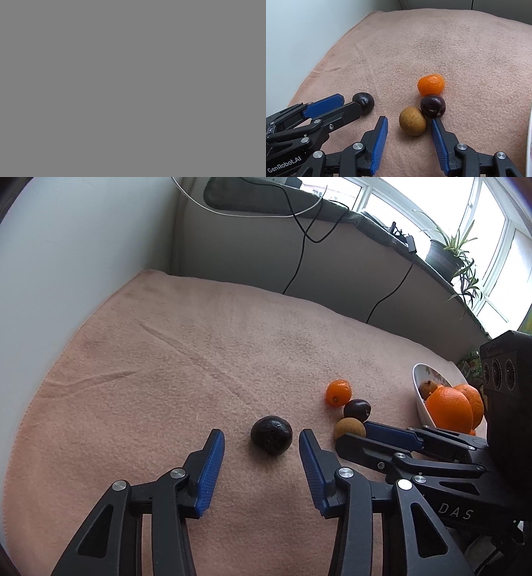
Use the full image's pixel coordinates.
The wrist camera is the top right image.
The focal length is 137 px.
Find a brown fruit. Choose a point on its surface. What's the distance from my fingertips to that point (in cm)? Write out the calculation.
Where the fingertips would meet: at (409, 123), depth ~ 12.9 cm
Brown fruit: at (412, 121), depth ~ 11.5 cm
Ahead = object depth - fingertip depth = 11.5 - 12.9 = -1.4 cm
Right of the fingertips ~ 0.3 cm
Down from the fingertips ~ -0.6 cm
Distance = sqrt(ahead**2 + right**2 + down**2) = sqrt((-1.4)**2 + 0.3**2 + (-0.6)**2) = 1.6 cm
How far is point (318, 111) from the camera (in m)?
0.14
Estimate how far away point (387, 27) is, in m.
0.27
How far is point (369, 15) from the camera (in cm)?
34.4
